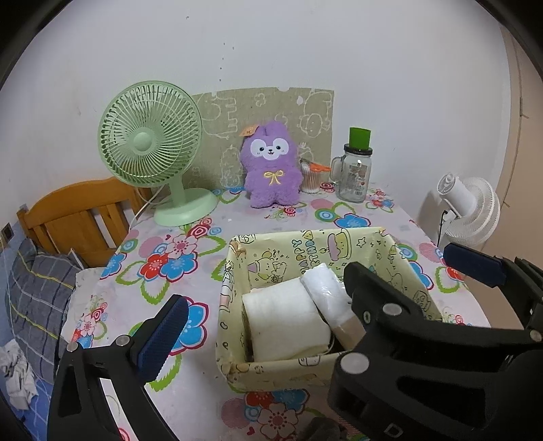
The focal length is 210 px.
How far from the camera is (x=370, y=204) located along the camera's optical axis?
491mm

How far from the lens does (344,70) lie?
1.347 ft

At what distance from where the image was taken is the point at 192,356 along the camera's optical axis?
0.693 ft

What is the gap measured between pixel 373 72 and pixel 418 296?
0.606 metres

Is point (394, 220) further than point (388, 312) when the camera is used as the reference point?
Yes

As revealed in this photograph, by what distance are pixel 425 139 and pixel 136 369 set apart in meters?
0.854

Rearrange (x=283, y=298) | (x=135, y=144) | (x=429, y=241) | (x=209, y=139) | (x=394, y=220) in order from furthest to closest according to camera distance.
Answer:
(x=209, y=139) → (x=394, y=220) → (x=429, y=241) → (x=135, y=144) → (x=283, y=298)

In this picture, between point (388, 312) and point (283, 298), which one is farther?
point (283, 298)

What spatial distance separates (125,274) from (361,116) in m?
0.705

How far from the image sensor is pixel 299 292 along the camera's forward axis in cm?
20.1

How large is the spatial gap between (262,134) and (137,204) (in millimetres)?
424

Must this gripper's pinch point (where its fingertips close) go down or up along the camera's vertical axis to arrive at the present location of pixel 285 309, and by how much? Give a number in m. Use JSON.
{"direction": "down", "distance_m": 0.033}

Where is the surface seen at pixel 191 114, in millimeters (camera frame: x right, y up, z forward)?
(-144, 216, 301)

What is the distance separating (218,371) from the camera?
19.8 cm

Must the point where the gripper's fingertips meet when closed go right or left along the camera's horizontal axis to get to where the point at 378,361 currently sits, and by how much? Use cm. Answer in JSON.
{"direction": "right", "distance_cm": 2.7}

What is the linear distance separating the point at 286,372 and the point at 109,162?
17.48 inches

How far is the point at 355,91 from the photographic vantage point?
44.9 centimetres

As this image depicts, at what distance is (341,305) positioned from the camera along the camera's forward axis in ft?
0.597

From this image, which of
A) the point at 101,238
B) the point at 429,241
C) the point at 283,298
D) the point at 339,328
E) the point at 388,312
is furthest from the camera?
the point at 101,238

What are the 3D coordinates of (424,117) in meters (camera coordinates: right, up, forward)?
(0.515, 0.408, 0.484)

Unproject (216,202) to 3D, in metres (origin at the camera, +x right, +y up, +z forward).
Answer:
(-0.145, 0.087, 0.510)

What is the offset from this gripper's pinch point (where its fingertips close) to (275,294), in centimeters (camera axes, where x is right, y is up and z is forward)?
(0.2, -2.3, 7.4)

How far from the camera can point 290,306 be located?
0.190 metres

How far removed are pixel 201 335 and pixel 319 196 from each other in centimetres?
42.6

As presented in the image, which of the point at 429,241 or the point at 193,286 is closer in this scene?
the point at 193,286

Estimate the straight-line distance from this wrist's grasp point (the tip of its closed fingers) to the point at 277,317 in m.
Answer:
0.066

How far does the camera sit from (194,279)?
313mm
